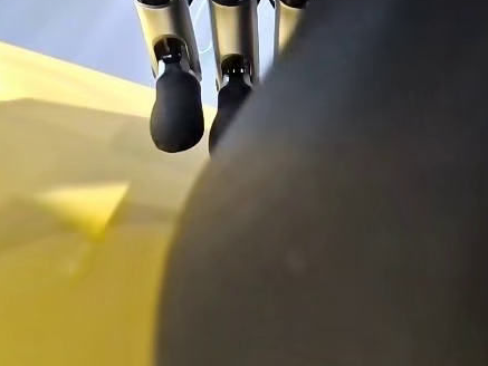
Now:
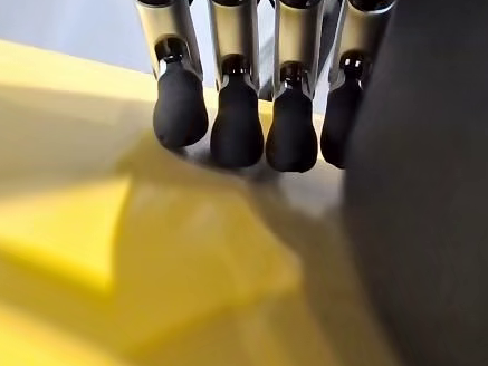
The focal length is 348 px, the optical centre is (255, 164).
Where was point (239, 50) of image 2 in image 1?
on the gripper
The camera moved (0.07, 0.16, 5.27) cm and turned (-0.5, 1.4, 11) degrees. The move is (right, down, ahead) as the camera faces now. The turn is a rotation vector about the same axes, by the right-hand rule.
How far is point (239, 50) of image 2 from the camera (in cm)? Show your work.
Match in image 1: it moves with the camera, so can't triangulate
Estimated depth ≈ 11.7 cm
